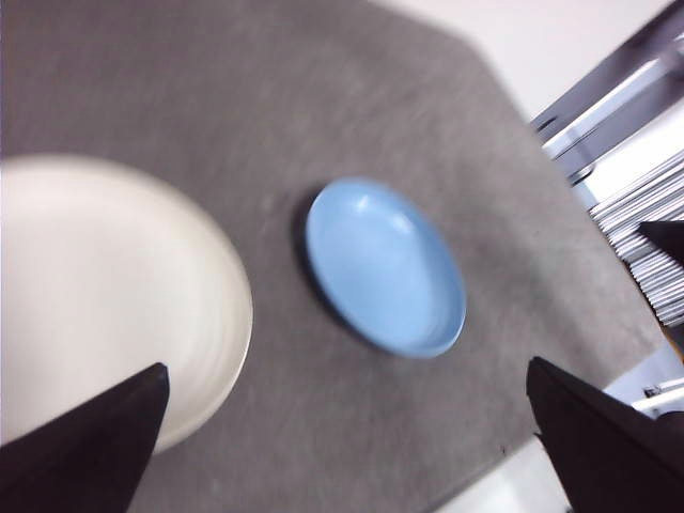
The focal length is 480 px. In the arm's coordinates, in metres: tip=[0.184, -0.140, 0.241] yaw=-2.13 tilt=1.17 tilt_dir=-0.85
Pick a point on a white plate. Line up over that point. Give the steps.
White plate: pixel (102, 300)
Going straight down, the gripper lands: below the image
Offset right in the image ~ -0.053 m
Offset up in the image ~ 0.131 m
Image right, in the arm's axes = (cos(yaw), sin(yaw)) = (cos(-2.13), sin(-2.13)) = (-0.531, -0.848)
Image up, in the arm's axes = (-sin(yaw), cos(yaw)) = (0.848, -0.531)
Move = offset right * image right + offset up * image up = -0.053 * (-0.531, -0.848) + 0.131 * (0.848, -0.531) = (0.139, -0.025) m
New position = tip + move = (0.184, -0.140) + (0.139, -0.025) = (0.323, -0.165) m
Distance to move = sqrt(0.139**2 + (-0.025)**2) = 0.141 m
Lined up before the move (within 0.02 m)? 0.141 >= 0.02, so no
